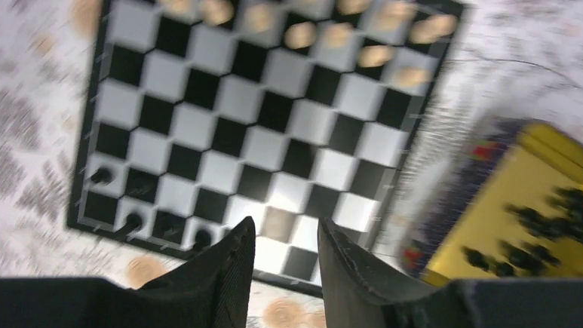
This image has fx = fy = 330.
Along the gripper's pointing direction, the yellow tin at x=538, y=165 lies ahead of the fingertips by 12.6 centimetres.
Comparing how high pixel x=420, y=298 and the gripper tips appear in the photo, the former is lower.
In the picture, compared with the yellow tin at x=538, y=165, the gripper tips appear lower.
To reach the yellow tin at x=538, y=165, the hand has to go right.
